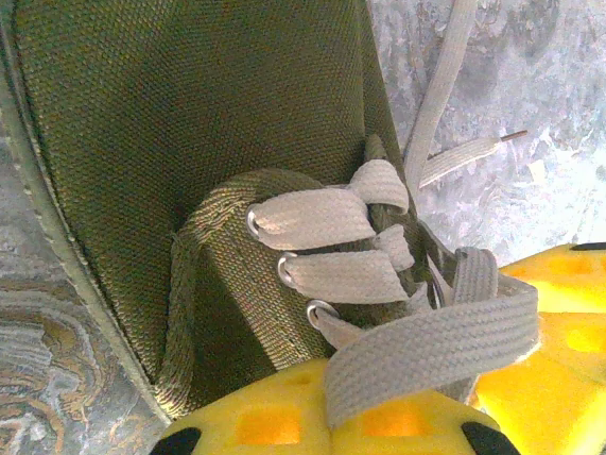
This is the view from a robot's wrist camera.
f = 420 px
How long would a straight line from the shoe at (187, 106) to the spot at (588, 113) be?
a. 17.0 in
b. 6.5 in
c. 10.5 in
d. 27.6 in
a. 17.0 in
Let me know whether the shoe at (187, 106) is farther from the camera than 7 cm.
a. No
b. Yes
b. Yes
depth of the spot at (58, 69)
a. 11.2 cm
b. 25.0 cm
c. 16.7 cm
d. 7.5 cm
d. 7.5 cm
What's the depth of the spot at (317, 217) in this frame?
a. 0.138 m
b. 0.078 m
b. 0.078 m
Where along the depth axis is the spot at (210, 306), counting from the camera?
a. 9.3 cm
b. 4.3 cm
a. 9.3 cm
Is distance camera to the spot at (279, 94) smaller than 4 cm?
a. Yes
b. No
b. No
